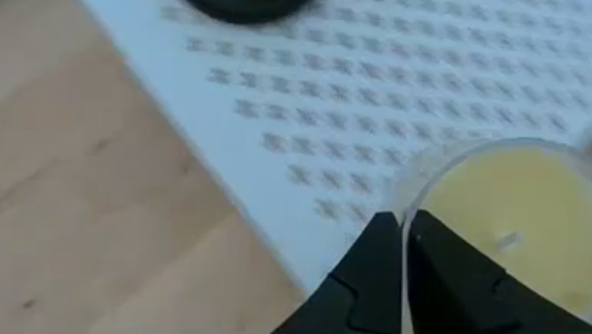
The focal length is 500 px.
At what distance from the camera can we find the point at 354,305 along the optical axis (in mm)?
66

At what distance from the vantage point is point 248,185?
181 millimetres

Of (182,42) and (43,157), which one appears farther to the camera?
(43,157)

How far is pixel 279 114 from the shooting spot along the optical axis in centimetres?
18.8

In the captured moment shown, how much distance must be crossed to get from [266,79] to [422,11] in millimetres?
71

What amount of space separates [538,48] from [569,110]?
29 mm

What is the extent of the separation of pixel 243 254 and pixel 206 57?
0.505 ft

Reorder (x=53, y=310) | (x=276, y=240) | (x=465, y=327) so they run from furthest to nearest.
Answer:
(x=53, y=310), (x=276, y=240), (x=465, y=327)

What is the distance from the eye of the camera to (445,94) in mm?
193

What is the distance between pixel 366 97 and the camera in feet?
0.627

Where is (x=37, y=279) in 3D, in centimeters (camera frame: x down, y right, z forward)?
(6.3, -14.6, 30.2)

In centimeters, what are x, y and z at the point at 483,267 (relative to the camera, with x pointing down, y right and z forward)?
(1.6, 2.9, 7.6)

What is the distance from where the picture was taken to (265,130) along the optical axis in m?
0.186

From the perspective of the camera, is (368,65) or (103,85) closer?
(368,65)

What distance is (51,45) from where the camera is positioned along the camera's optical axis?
327mm

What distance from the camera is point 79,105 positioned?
0.321m

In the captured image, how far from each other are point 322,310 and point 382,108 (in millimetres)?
135

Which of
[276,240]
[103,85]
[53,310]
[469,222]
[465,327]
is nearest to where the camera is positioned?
[465,327]

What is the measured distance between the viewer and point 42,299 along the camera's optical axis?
0.985ft

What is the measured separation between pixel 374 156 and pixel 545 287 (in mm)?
84

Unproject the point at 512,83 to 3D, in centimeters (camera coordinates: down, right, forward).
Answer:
(-3.4, 9.0, 19.6)

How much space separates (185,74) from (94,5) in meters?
0.043

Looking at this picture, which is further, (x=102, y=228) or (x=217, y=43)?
(x=102, y=228)
